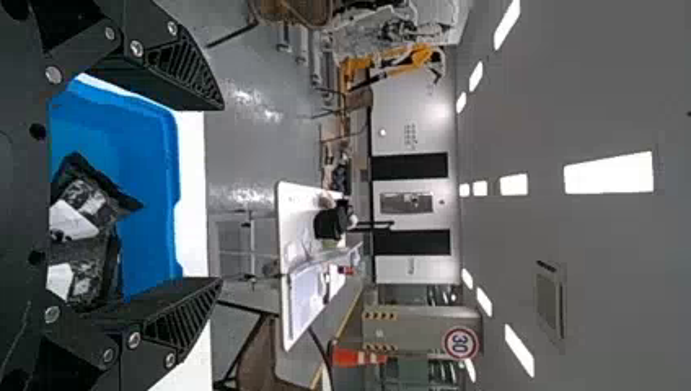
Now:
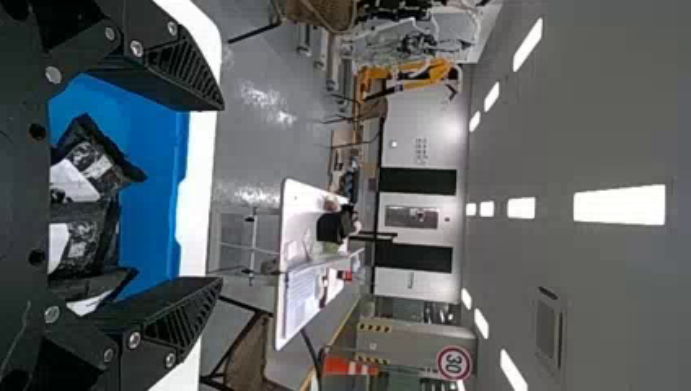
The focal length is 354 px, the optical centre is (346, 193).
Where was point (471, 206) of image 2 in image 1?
[465, 186]
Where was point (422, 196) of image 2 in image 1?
[415, 181]
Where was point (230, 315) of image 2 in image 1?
[237, 320]
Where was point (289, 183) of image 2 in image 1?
[282, 186]
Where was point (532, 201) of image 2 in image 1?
[523, 177]
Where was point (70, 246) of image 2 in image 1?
[75, 284]
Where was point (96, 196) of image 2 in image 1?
[95, 231]
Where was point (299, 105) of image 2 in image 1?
[284, 102]
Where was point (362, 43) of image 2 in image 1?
[342, 34]
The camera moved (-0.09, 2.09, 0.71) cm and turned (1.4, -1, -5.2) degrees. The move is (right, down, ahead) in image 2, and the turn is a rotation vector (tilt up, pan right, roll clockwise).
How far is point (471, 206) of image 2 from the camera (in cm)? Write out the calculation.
Same point in image 1: (465, 186)
Lens distortion: small
Without the rotation = (465, 186) rotated by (-1.4, 1, 5.2) degrees = (472, 206)
Disparity in x = 472 - 471 = 1 px, too small to triangulate
Depth ~ 859.7 cm
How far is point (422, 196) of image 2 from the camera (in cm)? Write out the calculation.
Same point in image 1: (415, 181)
Lens distortion: small
Without the rotation = (415, 181) rotated by (-1.4, 1, 5.2) degrees = (422, 196)
Disparity in x = 422 - 422 = 0 px, too small to triangulate
Depth ~ 898.9 cm
